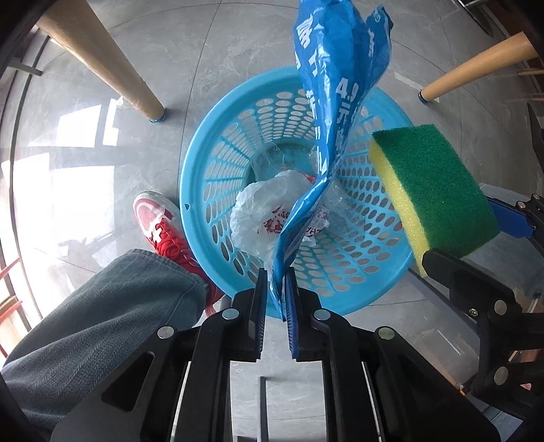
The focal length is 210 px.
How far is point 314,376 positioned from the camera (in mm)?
566

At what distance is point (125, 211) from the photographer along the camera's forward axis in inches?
15.47

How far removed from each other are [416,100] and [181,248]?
2.040 feet

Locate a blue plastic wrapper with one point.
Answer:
(335, 102)

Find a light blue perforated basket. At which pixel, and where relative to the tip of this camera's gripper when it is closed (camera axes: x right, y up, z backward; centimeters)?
(204,163), offset (-6.1, 8.9, -4.2)

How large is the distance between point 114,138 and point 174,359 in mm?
510

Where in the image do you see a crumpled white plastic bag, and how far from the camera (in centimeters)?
(258,207), 22.9 centimeters

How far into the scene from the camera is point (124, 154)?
0.36 m

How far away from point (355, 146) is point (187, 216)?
0.780 feet

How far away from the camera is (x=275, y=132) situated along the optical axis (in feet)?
1.02

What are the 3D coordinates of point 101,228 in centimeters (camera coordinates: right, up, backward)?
(-43.6, -1.0, -39.6)

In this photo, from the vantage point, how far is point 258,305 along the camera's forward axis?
86 millimetres

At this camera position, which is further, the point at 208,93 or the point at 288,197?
the point at 208,93

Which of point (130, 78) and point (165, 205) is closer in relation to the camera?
point (130, 78)

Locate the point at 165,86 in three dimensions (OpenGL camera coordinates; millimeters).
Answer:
(-235, 296, -335)

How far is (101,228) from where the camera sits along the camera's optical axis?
39.7 centimetres

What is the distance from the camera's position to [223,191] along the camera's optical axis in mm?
258

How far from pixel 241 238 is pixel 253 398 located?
2.371 feet

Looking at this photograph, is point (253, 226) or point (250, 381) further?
point (250, 381)

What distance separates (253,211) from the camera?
0.23 meters
